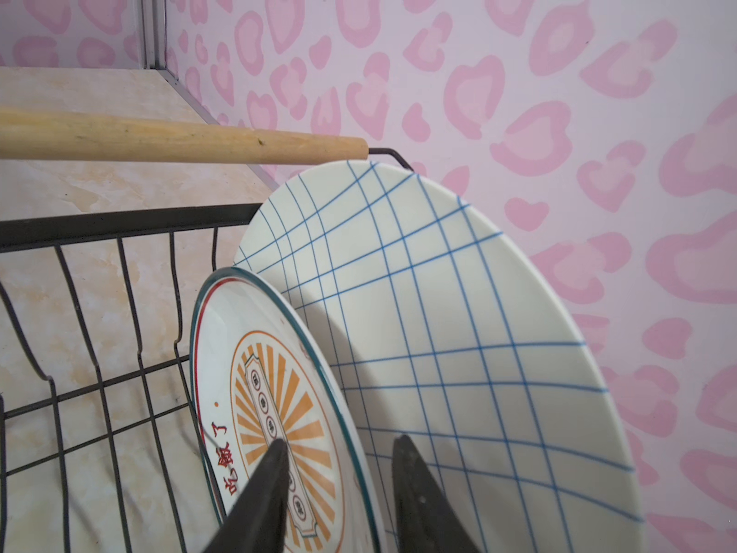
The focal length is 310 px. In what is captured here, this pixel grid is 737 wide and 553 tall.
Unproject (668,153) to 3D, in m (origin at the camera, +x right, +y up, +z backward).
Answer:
(0.225, 0.088, -0.259)

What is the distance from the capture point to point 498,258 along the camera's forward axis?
0.350 ft

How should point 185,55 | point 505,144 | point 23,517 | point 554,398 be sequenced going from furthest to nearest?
point 185,55
point 505,144
point 23,517
point 554,398

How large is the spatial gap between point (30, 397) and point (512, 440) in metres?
0.32

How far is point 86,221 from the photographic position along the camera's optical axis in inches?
5.69

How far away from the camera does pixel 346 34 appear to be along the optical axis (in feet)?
1.17

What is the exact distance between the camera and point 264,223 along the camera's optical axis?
0.19 m

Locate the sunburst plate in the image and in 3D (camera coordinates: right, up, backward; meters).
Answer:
(268,383), at (-0.060, -0.059, -0.177)

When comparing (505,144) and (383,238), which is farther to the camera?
(505,144)

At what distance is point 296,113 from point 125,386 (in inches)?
14.75

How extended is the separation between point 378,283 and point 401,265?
1.5 centimetres

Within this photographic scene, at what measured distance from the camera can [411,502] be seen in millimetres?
67

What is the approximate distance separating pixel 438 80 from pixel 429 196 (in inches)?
10.29

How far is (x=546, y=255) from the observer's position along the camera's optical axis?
328 mm

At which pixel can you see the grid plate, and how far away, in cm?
(450, 335), 12.3 cm

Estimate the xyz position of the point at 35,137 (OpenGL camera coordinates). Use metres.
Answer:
(-0.131, 0.051, -0.110)

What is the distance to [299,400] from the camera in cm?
15.6

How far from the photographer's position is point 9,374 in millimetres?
207

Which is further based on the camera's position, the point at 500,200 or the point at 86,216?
the point at 500,200
